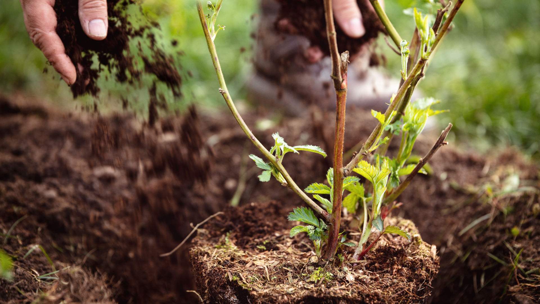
Whats the length of the clump of soil at (x=298, y=266)
About 177 mm
